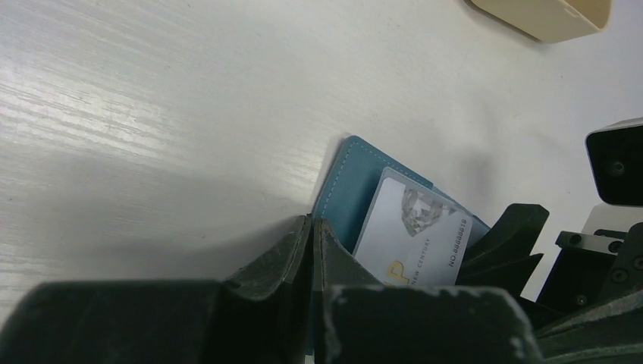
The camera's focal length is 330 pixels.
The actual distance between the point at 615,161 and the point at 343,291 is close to 208 millimetres.
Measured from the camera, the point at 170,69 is 116 millimetres away.
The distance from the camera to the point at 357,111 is 170 millimetres.
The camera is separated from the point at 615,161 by 173 millimetres.
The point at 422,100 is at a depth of 202 millimetres.
